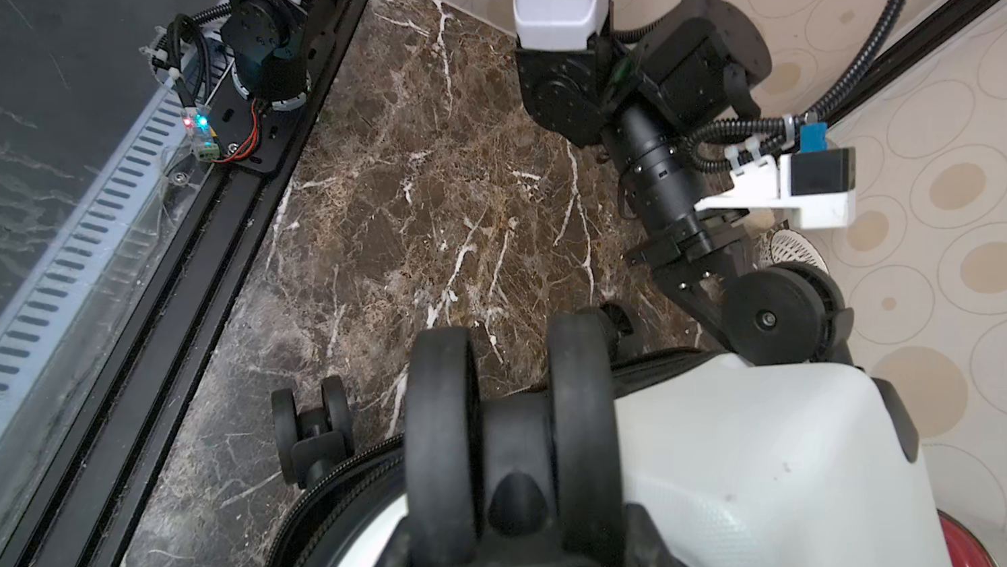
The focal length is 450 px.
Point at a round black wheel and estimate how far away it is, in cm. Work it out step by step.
Pixel: (444, 427)
Endpoints: (405, 460), (478, 460)
Size in the image = 478 - 405 = 73 px
Actual size: about 1.2 cm
Depth = focal length * actual size / size in the image = 450 * 1.2 / 73 = 7.4 cm
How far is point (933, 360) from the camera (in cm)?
55.4
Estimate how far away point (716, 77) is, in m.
0.29
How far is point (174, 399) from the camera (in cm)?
34.2
